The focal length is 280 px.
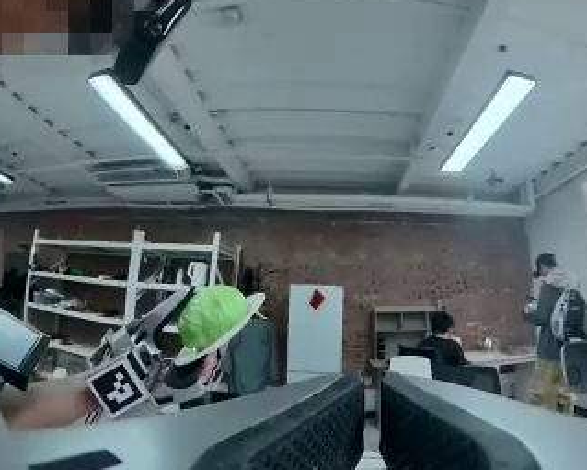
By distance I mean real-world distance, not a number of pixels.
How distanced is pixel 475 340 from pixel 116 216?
16.795ft

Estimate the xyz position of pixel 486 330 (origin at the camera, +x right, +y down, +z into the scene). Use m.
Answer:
(2.299, 1.195, 2.739)

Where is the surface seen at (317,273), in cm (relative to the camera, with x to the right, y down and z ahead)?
(27.3, 45.7, 327.1)

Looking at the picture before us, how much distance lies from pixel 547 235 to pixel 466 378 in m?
2.520

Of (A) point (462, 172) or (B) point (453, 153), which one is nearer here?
(B) point (453, 153)

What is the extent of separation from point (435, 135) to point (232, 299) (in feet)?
7.624

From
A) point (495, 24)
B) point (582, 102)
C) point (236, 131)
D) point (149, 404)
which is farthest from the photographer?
point (236, 131)

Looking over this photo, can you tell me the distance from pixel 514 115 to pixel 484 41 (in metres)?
0.908

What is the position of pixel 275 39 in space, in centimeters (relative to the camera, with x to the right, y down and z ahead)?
(-16.4, -120.5, 156.6)

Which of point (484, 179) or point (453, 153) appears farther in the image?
point (484, 179)

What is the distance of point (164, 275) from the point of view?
3.226 metres

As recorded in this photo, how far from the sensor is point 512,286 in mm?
2798

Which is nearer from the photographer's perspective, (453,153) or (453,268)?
(453,153)

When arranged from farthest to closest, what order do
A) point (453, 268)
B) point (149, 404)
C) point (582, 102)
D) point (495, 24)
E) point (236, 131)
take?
point (453, 268) > point (236, 131) > point (582, 102) > point (495, 24) > point (149, 404)

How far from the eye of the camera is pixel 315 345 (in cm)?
251.3

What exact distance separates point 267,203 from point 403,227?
1683 mm

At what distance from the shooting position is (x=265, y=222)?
353.9cm

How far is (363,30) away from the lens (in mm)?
1402

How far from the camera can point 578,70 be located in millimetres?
1113

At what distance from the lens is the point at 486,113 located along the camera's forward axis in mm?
1391

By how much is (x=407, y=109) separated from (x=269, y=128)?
121.4 centimetres

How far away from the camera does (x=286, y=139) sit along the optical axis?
262.4 centimetres

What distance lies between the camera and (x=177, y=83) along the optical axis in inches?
74.23
